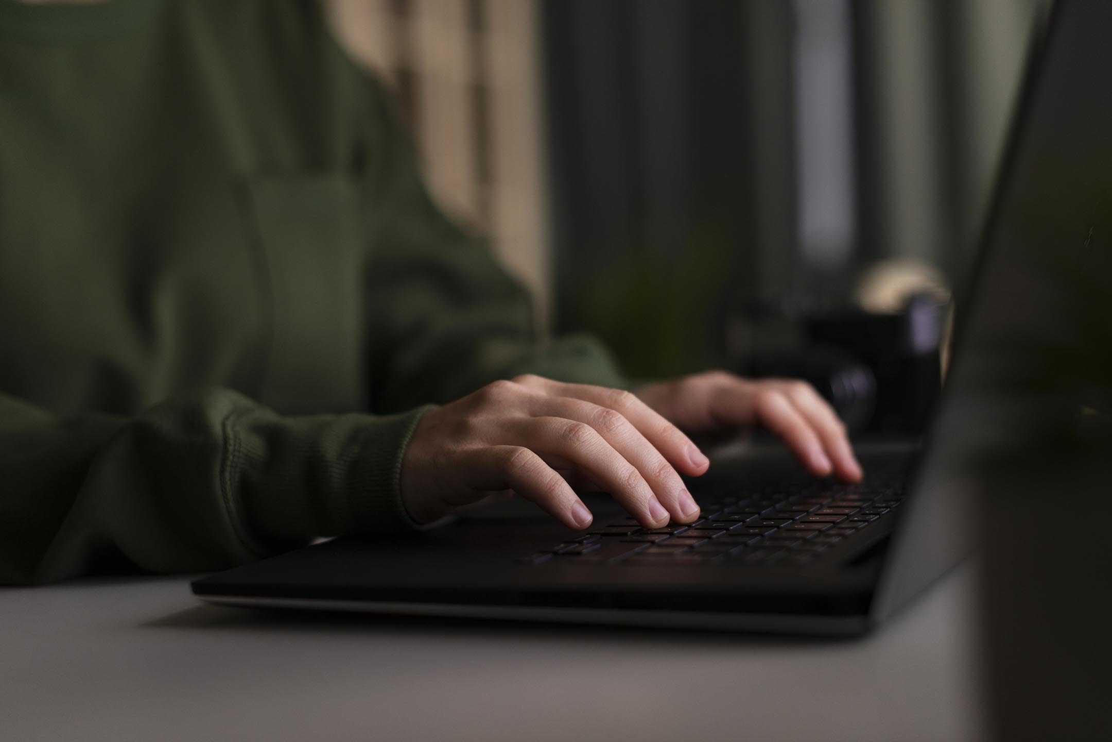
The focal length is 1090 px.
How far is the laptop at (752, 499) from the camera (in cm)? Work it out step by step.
Opposite edges: (219, 601), (1111, 1)
True size ~ 40.6 cm
Size in pixels = sqrt((1111 - 219)**2 + (601 - 1)**2) = 1075 px
Depth = focal length * true size / size in pixels = 1090 * 40.6 / 1075 = 41.2 cm
